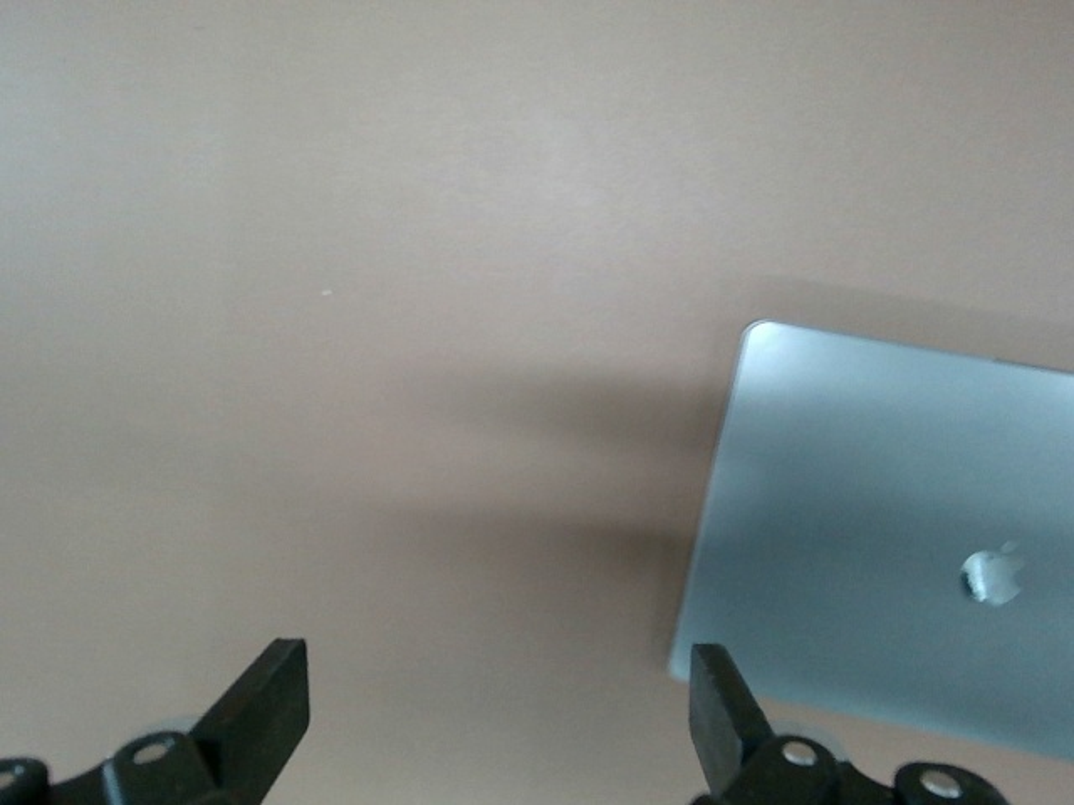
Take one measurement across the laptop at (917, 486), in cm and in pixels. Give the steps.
Actual size ~ 20.9 cm
Endpoints: (870, 716), (945, 353)
Size in pixels = sqrt((945 - 870)**2 + (716 - 353)**2) = 371 px
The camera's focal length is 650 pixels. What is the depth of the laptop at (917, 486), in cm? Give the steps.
Distance = focal length * actual size / size in pixels = 650 * 20.9 / 371 = 36.6 cm
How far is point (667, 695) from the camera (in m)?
0.385
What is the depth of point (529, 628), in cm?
38.6
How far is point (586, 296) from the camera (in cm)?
34.6
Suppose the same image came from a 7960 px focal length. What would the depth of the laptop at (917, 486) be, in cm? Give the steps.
Distance = focal length * actual size / size in pixels = 7960 * 20.9 / 371 = 448.4 cm
